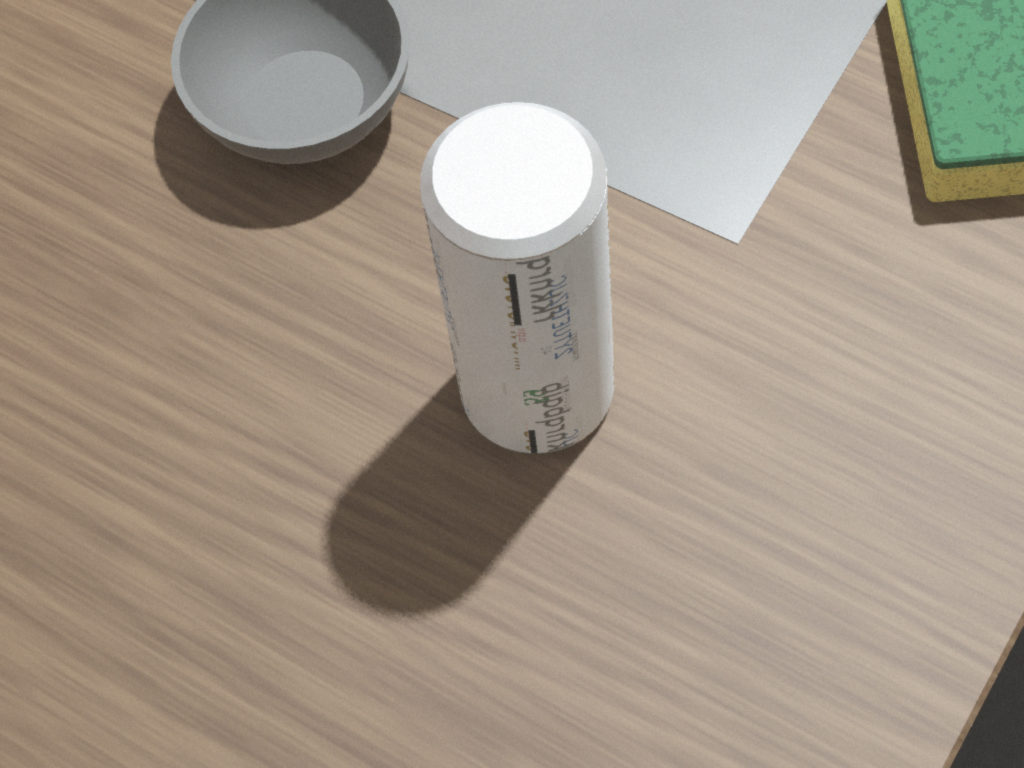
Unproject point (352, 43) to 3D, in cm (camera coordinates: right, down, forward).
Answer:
(-6.1, -12.9, 70.3)

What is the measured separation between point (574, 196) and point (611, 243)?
0.494 ft

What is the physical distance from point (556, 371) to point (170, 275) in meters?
0.172

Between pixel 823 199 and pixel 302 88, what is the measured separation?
0.654 feet

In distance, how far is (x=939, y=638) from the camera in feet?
1.931

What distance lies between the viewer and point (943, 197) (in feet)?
2.163

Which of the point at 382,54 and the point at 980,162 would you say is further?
the point at 382,54

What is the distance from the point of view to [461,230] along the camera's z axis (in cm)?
51.4

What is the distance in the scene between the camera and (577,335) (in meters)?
0.562

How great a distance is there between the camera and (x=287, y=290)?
0.665 metres

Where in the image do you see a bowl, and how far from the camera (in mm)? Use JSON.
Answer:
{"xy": [290, 73], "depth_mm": 704}

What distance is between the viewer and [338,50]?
705mm

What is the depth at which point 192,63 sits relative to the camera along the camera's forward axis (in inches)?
26.90

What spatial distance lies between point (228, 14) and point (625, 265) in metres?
0.179

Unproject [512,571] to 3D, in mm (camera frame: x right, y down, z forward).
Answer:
(0, 62, 609)

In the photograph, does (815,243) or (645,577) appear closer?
(645,577)

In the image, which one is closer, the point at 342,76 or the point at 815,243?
the point at 815,243

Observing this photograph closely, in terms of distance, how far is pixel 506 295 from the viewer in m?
0.530
